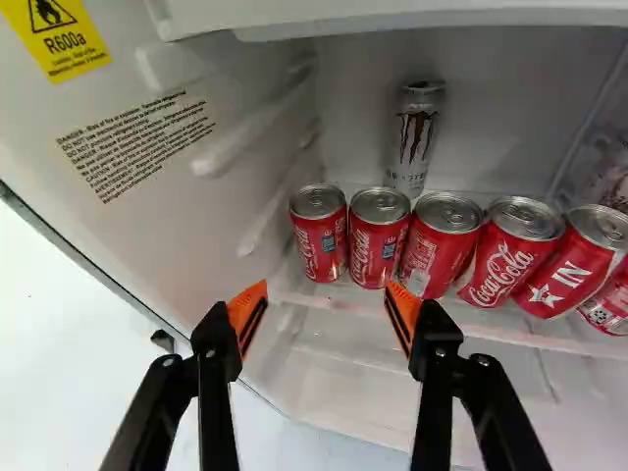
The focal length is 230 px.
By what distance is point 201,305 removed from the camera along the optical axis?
0.182 meters

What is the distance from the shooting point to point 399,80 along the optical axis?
319 mm

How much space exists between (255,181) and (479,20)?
0.190 m

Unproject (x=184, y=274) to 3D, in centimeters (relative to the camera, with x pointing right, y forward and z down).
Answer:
(-9.6, 16.2, 2.0)

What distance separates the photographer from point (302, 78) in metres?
0.296

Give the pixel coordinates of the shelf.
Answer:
(339,305)

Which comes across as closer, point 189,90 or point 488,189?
point 189,90

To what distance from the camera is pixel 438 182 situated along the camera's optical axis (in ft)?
1.312

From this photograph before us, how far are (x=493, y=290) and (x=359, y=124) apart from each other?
0.971 feet

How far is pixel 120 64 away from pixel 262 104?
0.130 metres

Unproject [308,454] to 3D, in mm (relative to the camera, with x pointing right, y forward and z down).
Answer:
(-30, 464, 420)

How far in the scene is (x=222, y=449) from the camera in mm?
80

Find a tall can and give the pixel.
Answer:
(417, 137)

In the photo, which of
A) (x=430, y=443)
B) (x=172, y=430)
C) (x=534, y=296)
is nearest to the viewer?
(x=430, y=443)

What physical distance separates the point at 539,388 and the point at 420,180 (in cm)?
34.9

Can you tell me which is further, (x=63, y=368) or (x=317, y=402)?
(x=63, y=368)

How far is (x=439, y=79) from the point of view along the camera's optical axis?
30.8 cm

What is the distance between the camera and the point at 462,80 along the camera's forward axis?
30.2 centimetres

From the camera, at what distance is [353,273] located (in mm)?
263
